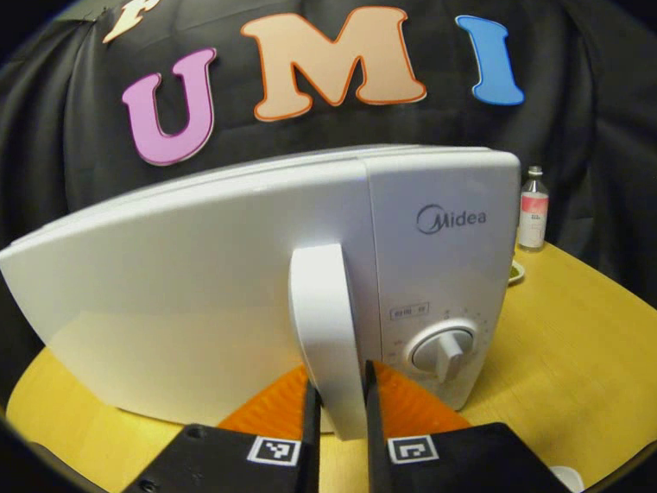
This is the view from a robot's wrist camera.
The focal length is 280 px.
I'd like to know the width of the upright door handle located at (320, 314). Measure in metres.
roughly 0.021 metres
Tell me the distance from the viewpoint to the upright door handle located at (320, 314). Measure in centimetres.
Around 9.1 centimetres.
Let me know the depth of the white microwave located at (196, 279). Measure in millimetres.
111 millimetres, roughly.
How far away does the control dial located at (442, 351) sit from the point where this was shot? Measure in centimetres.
Approximately 13.1 centimetres.
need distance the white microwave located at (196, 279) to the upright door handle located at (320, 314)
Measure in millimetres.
63 millimetres or so.
